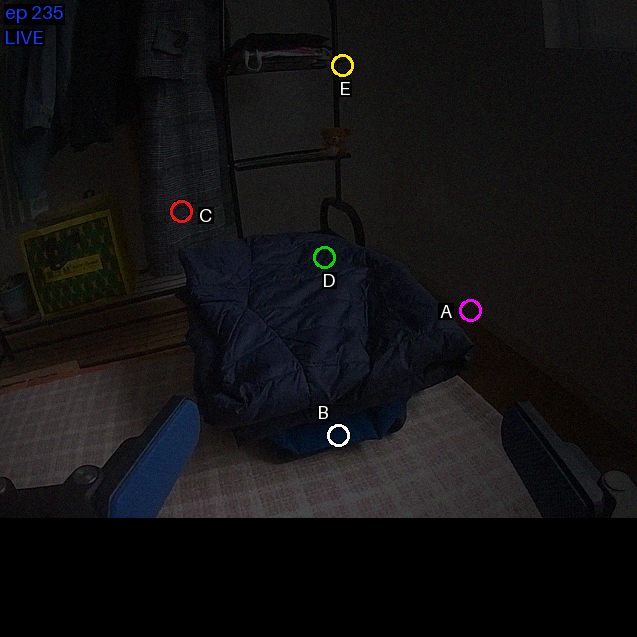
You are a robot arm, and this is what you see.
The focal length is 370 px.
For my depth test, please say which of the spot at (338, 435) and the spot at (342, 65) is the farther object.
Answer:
Of the pair the spot at (338, 435) and the spot at (342, 65), the one farther out is the spot at (342, 65).
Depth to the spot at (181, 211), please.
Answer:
The z-distance from the camera to the spot at (181, 211) is 90.0 cm.
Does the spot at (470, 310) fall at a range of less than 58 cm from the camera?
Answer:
Nope
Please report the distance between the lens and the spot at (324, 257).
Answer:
The distance from the camera to the spot at (324, 257) is 53.8 cm.
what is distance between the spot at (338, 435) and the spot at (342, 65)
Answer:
The spot at (342, 65) lies at a distance from the spot at (338, 435) of about 155.3 cm.
